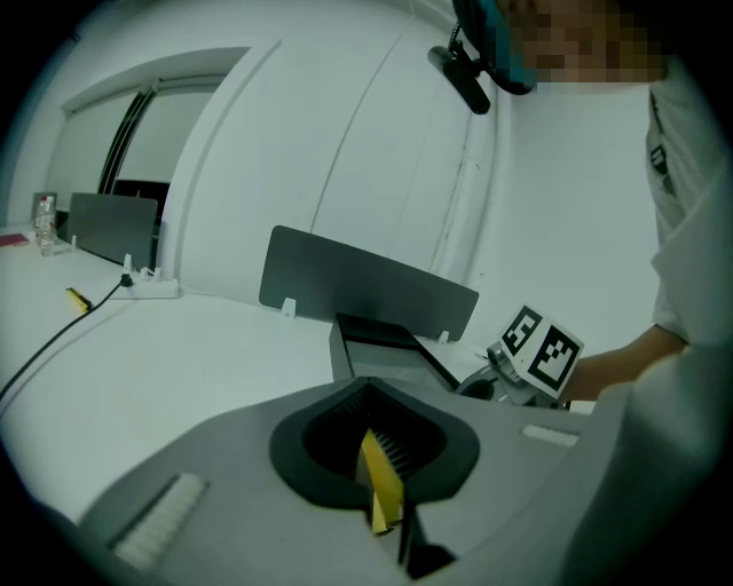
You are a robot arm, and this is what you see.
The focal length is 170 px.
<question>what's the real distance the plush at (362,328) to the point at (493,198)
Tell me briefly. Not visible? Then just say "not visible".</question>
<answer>not visible</answer>
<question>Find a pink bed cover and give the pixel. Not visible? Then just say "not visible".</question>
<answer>not visible</answer>
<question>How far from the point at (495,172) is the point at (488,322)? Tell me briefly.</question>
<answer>Somewhere around 81.2 centimetres.</answer>
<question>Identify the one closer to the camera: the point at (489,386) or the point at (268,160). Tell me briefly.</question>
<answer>It looks like the point at (489,386) is nearer.</answer>
